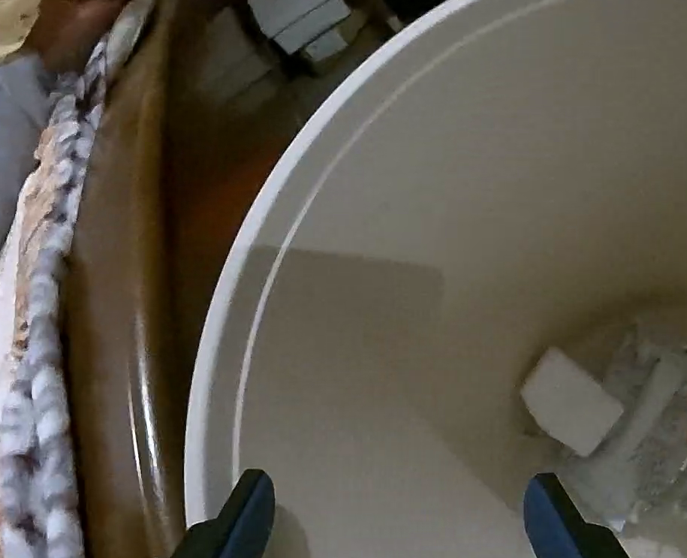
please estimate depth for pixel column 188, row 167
0.258 metres
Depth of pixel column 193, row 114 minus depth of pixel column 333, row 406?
0.173 metres
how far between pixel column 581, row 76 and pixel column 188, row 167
0.211 metres
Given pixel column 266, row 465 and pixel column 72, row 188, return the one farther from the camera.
Pixel column 72, row 188
